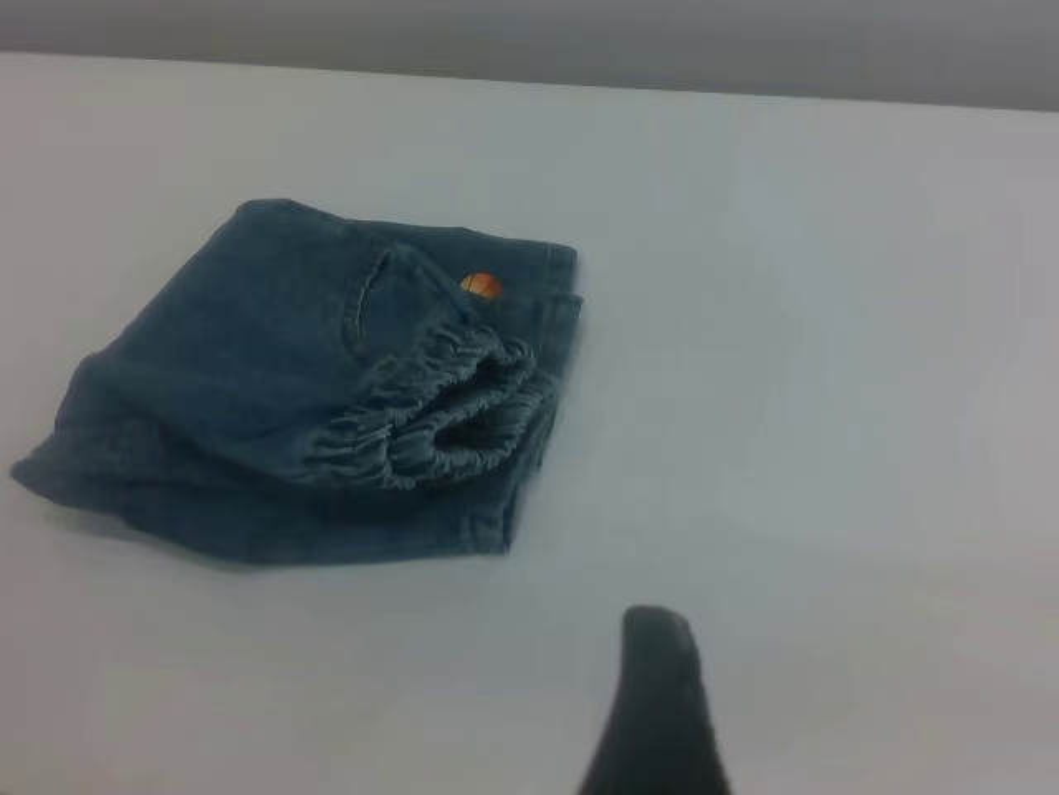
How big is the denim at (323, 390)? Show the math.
Physical span ≈ 26.0 cm
Edges: (96, 354), (550, 426)
Apparent span = √((550 - 96)² + (426 - 354)²) = 460 px
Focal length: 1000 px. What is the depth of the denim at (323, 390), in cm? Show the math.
Distance = focal length × physical span / apparent span = 1000 × 26.0 / 460 = 56.5 cm
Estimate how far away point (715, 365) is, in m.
0.584
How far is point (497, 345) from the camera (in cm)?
51.2
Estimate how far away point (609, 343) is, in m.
0.601
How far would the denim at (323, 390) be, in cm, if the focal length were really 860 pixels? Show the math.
Distance = focal length × physical span / apparent span = 860 × 26.0 / 460 = 48.6 cm
